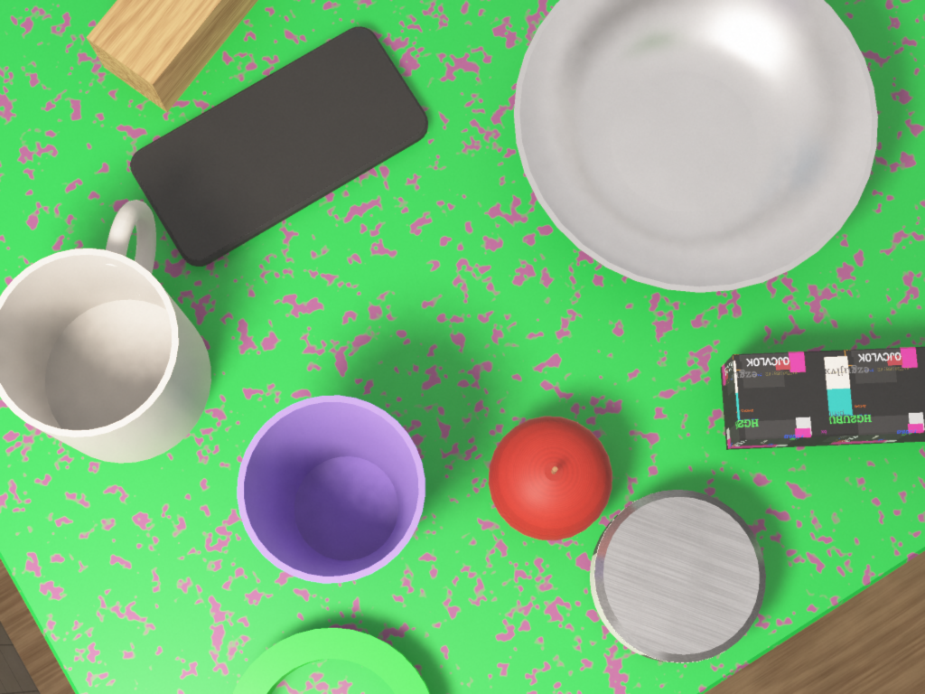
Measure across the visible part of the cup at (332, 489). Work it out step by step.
Actual span ≈ 8.5 cm
Edge pixels: (238, 489), (425, 489)
Span in the image = 425 - 238 = 187 px
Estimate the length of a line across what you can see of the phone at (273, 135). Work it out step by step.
Actual span ≈ 7.4 cm
Edge pixels: (246, 88), (313, 202)
Span in the image = √((313 - 246)² + (202 - 88)²) = 132 px
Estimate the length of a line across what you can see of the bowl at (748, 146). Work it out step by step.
Actual span ≈ 18.4 cm
Edge pixels: (518, 146), (875, 146)
Span in the image = 875 - 518 = 357 px
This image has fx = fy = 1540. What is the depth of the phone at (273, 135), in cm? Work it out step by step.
Distance = focal length · actual span / span in the image = 1540 · 7.4 / 132 = 86.3 cm
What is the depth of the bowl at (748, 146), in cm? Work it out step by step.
Distance = focal length · actual span / span in the image = 1540 · 18.4 / 357 = 79.4 cm
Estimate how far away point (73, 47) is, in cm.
84.8
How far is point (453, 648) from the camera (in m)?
0.79
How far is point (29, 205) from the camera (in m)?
0.83
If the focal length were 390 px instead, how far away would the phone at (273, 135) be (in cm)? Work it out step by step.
Distance = focal length · actual span / span in the image = 390 · 7.4 / 132 = 21.9 cm
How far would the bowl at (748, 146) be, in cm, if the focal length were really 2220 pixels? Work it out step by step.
Distance = focal length · actual span / span in the image = 2220 · 18.4 / 357 = 114.4 cm
